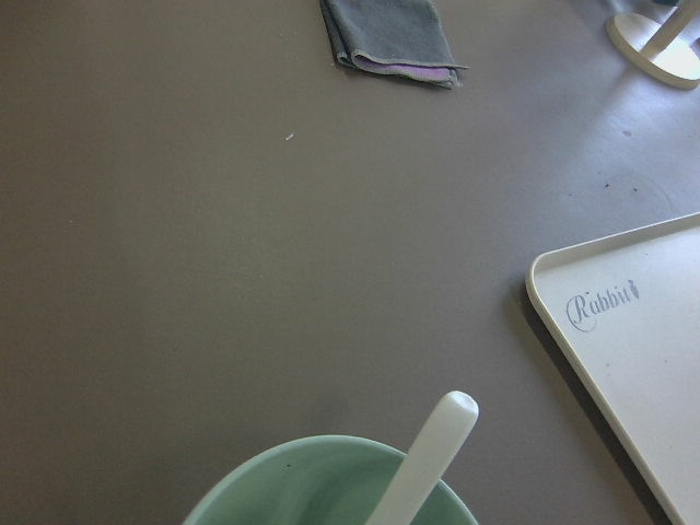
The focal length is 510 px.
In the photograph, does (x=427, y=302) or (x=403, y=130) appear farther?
(x=403, y=130)

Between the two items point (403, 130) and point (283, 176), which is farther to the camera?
point (403, 130)

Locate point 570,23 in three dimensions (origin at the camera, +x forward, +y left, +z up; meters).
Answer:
(0.666, -0.289, 0.318)

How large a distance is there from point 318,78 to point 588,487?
0.36 meters

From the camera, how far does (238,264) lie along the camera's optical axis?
0.31 metres

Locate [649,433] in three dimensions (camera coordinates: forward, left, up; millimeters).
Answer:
(331, -195, -110)

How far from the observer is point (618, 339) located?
14.55 inches

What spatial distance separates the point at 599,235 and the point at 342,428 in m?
0.29

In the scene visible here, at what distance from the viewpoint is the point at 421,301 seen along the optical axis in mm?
336

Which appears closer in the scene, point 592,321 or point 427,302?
point 427,302

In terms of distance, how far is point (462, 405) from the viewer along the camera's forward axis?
0.20 metres

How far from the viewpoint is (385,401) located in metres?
0.29

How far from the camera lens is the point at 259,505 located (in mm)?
194

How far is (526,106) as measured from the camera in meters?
0.52

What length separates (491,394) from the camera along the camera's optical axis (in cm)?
31.3

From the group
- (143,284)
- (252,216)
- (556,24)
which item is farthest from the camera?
(556,24)

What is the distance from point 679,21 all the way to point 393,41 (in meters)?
0.43

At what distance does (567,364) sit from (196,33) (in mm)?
382

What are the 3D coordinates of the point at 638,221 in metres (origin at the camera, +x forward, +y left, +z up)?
(0.465, -0.263, 0.040)

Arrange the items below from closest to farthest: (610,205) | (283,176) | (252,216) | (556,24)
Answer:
1. (252,216)
2. (283,176)
3. (610,205)
4. (556,24)

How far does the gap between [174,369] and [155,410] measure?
2.3 centimetres

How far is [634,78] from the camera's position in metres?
0.64

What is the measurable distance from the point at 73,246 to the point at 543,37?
1.888 ft
